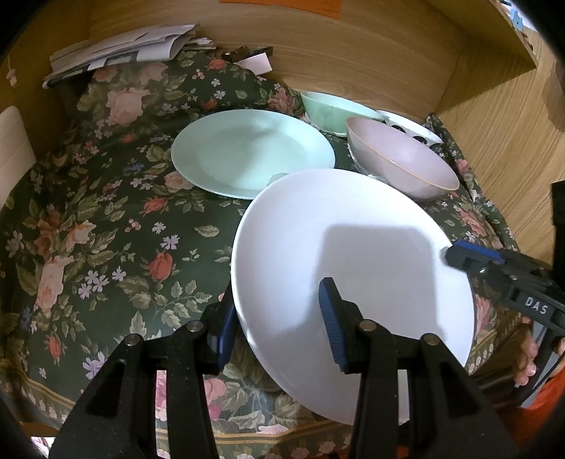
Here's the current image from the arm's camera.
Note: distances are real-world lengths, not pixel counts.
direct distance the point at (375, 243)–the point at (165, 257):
165 mm
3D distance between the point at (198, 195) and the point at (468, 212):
382 mm
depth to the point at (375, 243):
171 mm
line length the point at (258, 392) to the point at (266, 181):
182 mm
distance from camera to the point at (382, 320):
127 mm
